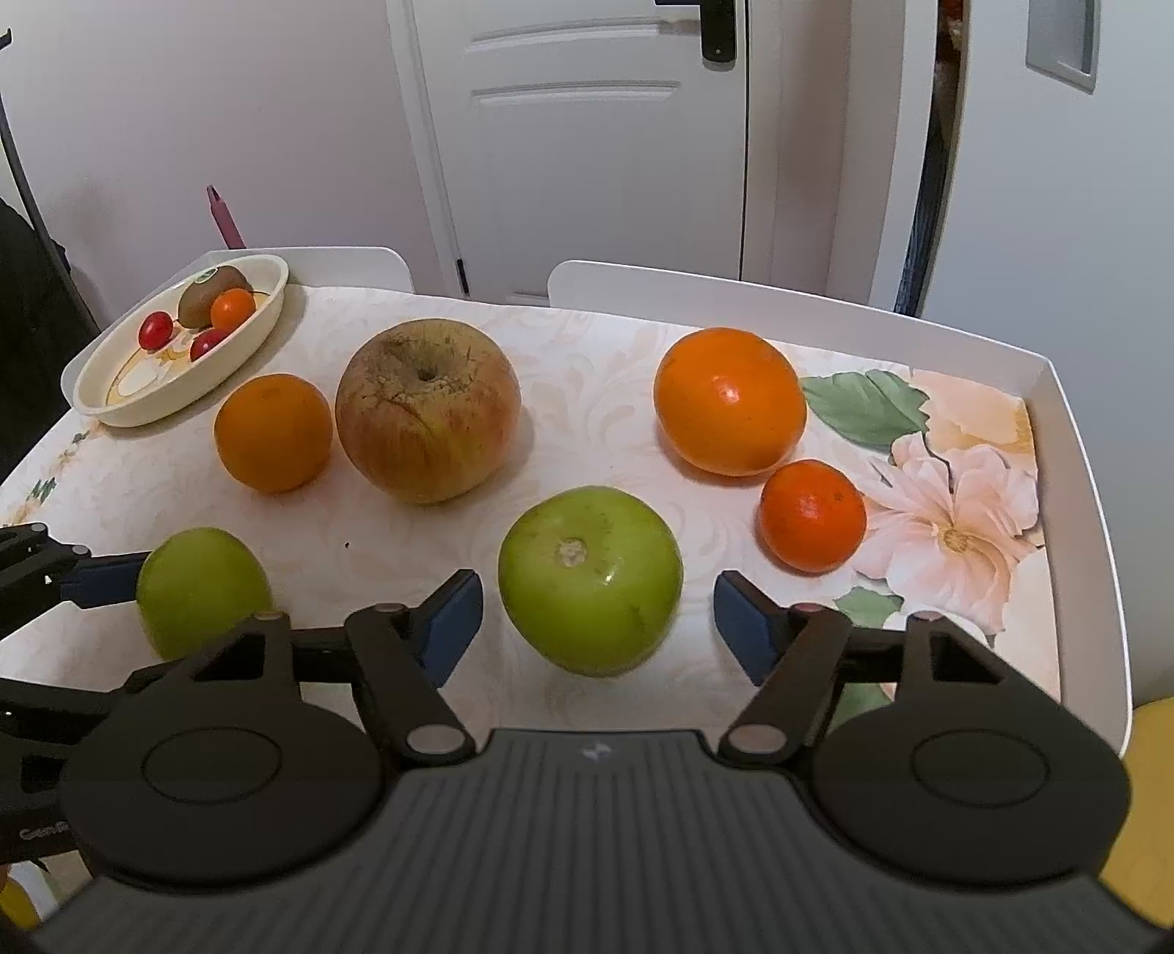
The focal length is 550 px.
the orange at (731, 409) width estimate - 5.6 centimeters
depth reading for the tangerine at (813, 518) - 17.0 centimeters
